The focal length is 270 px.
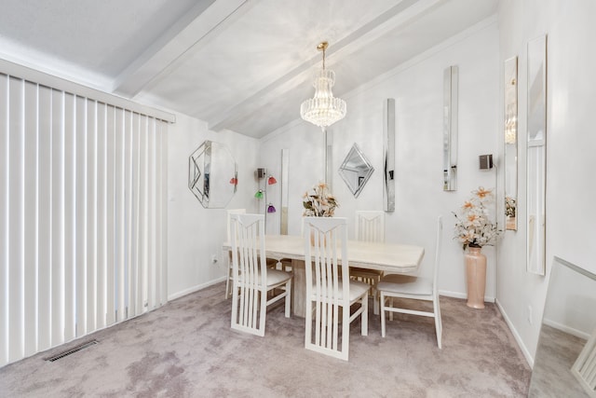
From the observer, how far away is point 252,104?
3557mm

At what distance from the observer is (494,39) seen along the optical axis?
10.5ft

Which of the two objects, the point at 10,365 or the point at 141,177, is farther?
the point at 141,177

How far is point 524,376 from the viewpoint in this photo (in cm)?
183

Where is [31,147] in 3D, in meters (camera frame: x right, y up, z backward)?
(-2.03, 0.39, -2.09)

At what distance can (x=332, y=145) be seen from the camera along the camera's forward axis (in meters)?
4.33

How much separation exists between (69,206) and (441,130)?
13.3 feet

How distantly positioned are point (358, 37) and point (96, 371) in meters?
3.65

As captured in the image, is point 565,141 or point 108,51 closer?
point 565,141

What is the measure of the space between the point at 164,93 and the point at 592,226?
3527 mm

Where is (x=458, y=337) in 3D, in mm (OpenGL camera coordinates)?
(1391, -1201, -2375)

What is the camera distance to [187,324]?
2.63 m

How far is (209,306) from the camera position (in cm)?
309

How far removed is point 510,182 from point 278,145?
3.34 m

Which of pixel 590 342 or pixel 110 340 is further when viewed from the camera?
pixel 110 340

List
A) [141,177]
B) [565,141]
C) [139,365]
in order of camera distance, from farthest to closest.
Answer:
[141,177], [139,365], [565,141]

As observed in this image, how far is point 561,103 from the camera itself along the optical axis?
63.8 inches

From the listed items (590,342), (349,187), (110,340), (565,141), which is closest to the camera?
(590,342)

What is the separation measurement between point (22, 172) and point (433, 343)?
348cm

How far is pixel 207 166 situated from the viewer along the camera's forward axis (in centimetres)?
379

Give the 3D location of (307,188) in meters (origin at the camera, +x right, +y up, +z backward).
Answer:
(0.16, 0.17, -4.55)

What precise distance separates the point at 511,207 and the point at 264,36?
277 centimetres

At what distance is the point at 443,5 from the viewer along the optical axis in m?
2.76
